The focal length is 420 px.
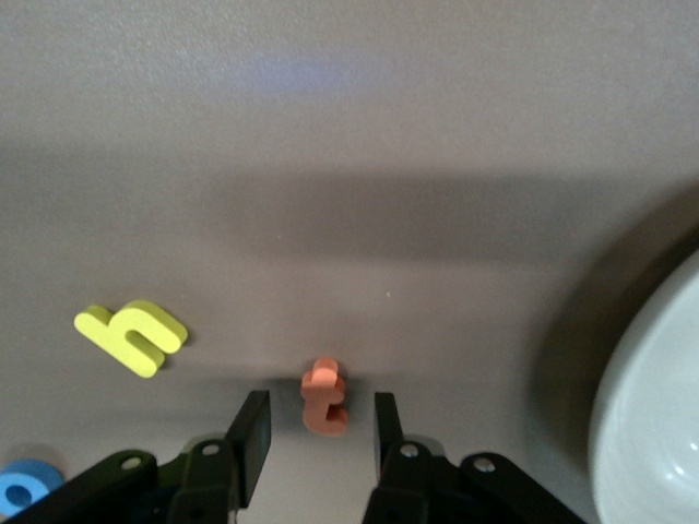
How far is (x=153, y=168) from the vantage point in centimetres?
13.9

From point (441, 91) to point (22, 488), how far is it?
228 mm

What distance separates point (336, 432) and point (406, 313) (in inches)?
2.15

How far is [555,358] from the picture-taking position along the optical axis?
0.163 meters

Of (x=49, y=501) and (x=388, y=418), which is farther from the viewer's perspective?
(x=388, y=418)

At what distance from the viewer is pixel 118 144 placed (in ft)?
0.447

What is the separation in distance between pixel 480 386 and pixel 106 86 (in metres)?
0.169

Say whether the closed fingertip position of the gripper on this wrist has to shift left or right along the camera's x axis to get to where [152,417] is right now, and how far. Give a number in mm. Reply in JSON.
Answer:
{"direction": "left", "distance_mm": 70}

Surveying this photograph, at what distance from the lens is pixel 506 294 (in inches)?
6.10

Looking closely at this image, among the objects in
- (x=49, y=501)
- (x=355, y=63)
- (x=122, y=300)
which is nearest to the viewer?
(x=49, y=501)

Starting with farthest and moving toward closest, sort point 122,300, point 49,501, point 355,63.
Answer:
point 122,300
point 355,63
point 49,501

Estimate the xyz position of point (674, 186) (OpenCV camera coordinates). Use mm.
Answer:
(110, -27, 143)

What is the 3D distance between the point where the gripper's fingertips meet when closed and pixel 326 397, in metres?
0.010

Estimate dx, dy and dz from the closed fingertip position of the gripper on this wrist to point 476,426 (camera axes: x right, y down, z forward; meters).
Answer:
(0.062, 0.007, 0.009)

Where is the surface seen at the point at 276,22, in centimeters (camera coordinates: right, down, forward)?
(-2.3, -7.3, 12.6)

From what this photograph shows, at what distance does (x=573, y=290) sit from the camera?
155mm

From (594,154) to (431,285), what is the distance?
70 millimetres

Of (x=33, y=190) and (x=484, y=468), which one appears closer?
(x=484, y=468)

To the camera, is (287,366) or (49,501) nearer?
(49,501)

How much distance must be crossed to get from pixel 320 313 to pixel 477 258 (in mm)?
60

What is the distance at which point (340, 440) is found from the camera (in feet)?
0.573

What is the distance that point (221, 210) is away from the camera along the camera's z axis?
0.471 feet

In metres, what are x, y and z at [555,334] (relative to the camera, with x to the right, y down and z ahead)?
(0.077, 0.027, 0.160)

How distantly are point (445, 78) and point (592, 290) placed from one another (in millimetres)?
93

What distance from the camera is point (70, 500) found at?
9.6cm

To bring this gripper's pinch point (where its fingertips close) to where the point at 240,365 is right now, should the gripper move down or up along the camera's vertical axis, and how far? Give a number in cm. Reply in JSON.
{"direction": "up", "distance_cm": 2.1}

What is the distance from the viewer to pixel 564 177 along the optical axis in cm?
14.2
